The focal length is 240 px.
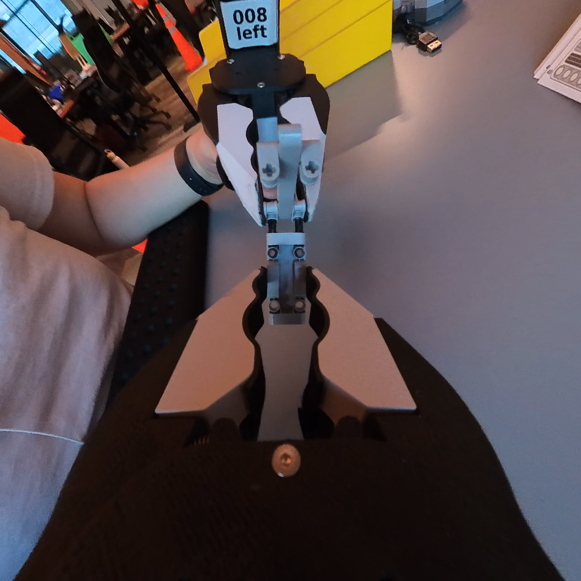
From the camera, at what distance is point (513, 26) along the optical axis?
0.855ft

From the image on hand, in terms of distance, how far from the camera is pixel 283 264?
0.489 ft

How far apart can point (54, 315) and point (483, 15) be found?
22.36 inches

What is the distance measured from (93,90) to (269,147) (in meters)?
4.022

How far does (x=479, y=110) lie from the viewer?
0.228m

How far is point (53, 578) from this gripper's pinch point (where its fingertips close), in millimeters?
134

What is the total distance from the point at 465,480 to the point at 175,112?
4089 millimetres

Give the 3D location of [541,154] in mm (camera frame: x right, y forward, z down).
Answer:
(190, 184, -103)

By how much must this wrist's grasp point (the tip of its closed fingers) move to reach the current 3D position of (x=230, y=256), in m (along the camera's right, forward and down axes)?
(-0.068, 0.130, -0.026)

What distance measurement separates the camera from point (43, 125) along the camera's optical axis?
1750 mm

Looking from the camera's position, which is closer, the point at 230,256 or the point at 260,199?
the point at 260,199

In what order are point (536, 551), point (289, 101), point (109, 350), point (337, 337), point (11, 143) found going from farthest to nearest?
point (11, 143)
point (109, 350)
point (289, 101)
point (337, 337)
point (536, 551)

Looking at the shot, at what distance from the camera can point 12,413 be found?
17.0cm

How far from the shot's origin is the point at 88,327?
241 mm

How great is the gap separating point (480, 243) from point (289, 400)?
17.9cm

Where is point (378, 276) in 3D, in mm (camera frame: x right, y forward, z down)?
(71, 195, -11)

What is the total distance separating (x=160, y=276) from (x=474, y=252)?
30.4 centimetres

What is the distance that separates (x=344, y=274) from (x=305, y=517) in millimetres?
180

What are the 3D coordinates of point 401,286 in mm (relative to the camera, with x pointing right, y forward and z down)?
(84, 184, -3)

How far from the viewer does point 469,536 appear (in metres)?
0.041

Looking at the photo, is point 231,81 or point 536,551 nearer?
point 536,551

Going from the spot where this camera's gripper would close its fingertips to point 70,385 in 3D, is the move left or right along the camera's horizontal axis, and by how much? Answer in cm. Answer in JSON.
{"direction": "left", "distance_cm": 18.5}

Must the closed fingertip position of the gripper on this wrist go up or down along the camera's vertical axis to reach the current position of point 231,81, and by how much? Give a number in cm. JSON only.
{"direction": "up", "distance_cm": 14.2}

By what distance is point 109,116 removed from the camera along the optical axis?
2.819m

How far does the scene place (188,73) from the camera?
11.845 ft

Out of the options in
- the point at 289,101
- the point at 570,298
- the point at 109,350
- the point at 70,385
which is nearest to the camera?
the point at 570,298
